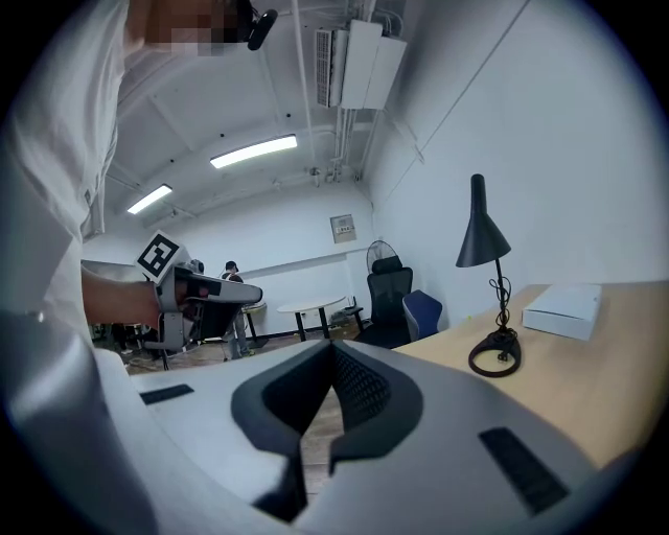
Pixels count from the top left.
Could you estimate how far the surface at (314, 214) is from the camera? 3.09 meters
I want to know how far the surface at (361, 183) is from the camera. 3.15 meters
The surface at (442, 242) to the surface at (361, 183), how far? 2.39 meters
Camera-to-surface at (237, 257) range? 2.99 meters
